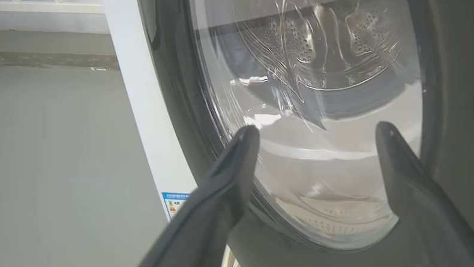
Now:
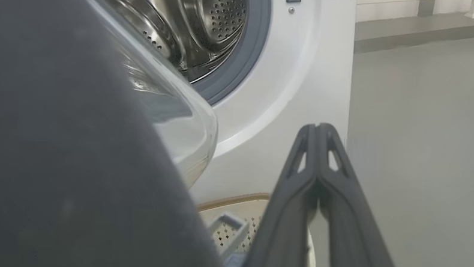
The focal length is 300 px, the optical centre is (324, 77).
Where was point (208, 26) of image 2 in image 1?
[353, 37]
